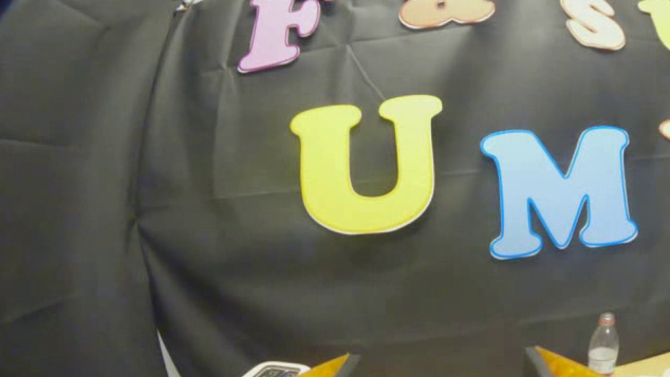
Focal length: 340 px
Query: If you stretched a string from the spot at (424, 222) straight to the spot at (577, 315), how long would it be? (in centimeters)
Result: 44.1
Query: For the log: distance between the spot at (486, 19) and the spot at (631, 46)? (in centimeters)
Result: 40.7
Query: the depth at the spot at (577, 315)? (in centimeters)
Result: 56.4
Query: Checking: how far is the spot at (463, 180) from my camera right now? (in centimeters)
Result: 66.4
Query: Taking depth into account, what's the distance between the spot at (463, 180) and the spot at (509, 58)? (in centimeters)
Result: 35.3
